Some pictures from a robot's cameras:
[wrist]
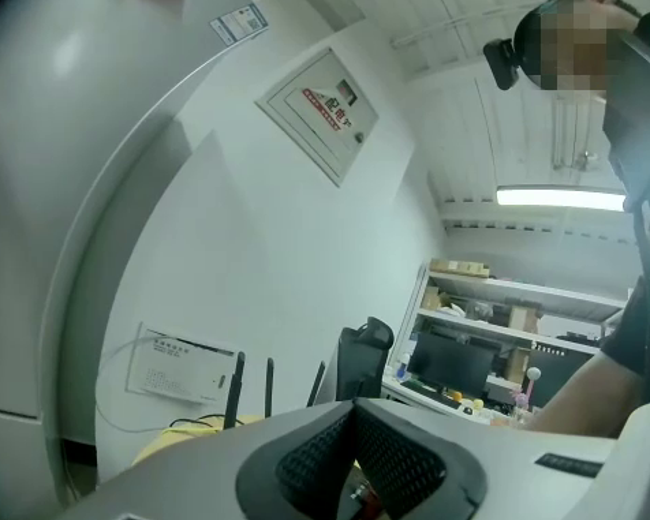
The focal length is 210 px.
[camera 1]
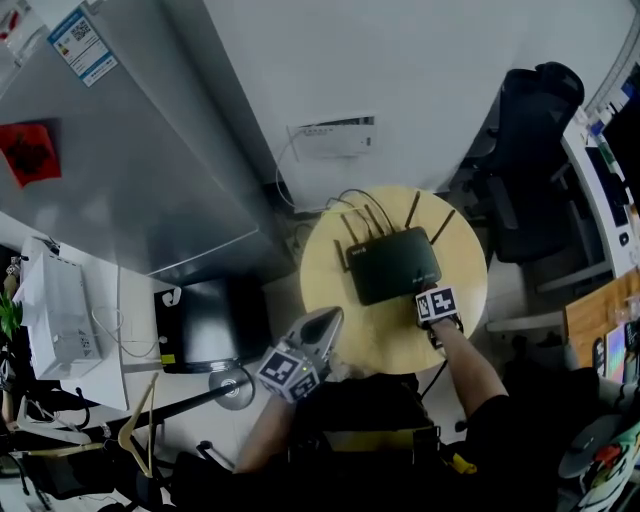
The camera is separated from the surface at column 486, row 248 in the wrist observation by 214.0 cm.
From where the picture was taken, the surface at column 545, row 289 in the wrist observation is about 112.1 cm away.
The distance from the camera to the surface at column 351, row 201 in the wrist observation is 97.1 cm.
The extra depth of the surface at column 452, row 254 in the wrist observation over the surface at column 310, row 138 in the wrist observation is 163.2 cm.
